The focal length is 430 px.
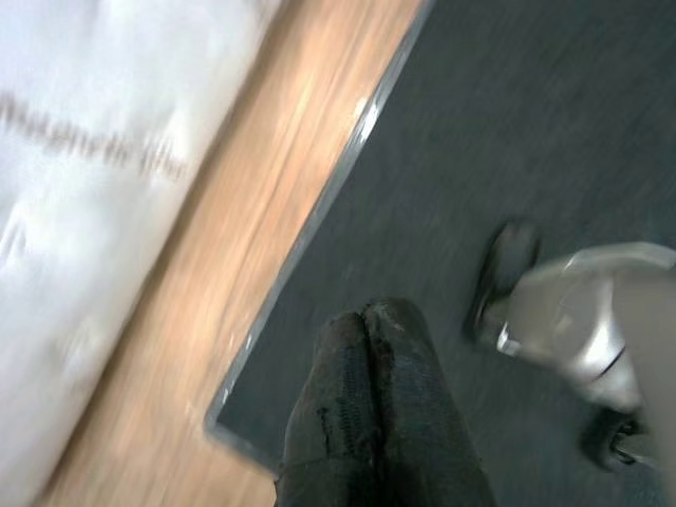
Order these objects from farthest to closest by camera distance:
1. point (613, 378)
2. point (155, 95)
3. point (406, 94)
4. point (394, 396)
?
1. point (406, 94)
2. point (155, 95)
3. point (613, 378)
4. point (394, 396)

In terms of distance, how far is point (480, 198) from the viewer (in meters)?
0.595

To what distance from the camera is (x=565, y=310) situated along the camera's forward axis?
28.3cm

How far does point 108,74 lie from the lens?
1.031ft

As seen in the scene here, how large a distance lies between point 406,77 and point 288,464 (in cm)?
60.3

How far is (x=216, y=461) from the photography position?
0.611 meters

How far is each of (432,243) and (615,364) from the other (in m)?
0.363

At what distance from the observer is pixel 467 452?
0.061 meters

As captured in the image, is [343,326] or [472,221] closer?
[343,326]

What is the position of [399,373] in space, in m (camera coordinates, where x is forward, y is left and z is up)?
(0.070, -0.009, -0.020)

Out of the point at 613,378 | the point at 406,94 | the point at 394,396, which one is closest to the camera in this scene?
the point at 394,396

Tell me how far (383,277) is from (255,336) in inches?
7.88

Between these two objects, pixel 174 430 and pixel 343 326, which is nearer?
pixel 343 326

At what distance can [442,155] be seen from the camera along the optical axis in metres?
0.595

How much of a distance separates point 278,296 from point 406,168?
0.252m

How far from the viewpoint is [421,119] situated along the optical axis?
0.595m

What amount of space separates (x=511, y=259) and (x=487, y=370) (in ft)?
0.519

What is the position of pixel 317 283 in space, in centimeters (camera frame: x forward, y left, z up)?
(60.2, 3.7, -4.6)

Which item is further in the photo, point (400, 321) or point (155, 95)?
point (155, 95)

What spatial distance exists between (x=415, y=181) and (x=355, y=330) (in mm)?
534

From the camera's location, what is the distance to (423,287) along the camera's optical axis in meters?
0.601

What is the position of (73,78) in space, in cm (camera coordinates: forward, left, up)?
(29.6, 18.9, 12.0)

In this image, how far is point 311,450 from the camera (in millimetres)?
63
